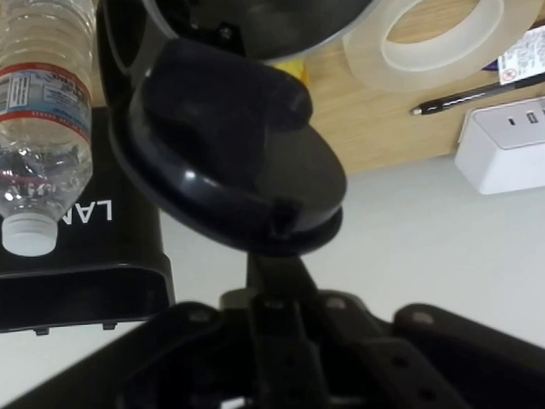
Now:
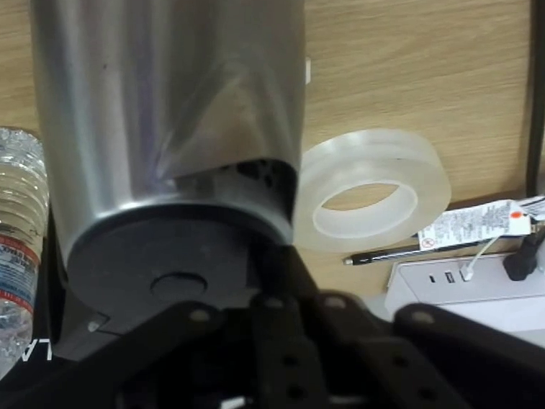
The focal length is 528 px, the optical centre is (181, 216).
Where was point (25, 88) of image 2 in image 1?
out of view
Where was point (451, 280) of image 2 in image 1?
[534, 120]
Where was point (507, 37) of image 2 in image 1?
out of view
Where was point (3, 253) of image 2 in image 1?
[53, 80]
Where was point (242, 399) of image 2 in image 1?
on the gripper
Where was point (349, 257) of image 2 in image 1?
[417, 106]
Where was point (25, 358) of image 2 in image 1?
[84, 219]
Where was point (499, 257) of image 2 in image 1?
out of view
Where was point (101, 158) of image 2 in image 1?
out of view
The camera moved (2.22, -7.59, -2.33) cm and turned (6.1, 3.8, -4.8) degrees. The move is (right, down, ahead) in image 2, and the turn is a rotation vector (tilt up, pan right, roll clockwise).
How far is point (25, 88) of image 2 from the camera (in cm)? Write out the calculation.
Same point in image 1: out of view, so can't triangulate
Estimated depth ≈ 36.1 cm
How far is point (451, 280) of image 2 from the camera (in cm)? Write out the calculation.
Same point in image 1: (534, 120)
Lens distortion: small
Corrected for the turn = (534, 120) rotated by (-6.1, -3.8, 4.8) degrees = (486, 207)
Disparity in y = 207 - 280 = -73 px
Pixels from centre = 207 - 216 = -9 px
Depth = (focal length * move down - pixels from centre * move ahead) / disparity = (528 * (-7.59) - (-9) * (-2.33)) / (-73) = (-4007.52 - 20.97) / (-73) = -4028.49 / (-73) = 55.2 cm
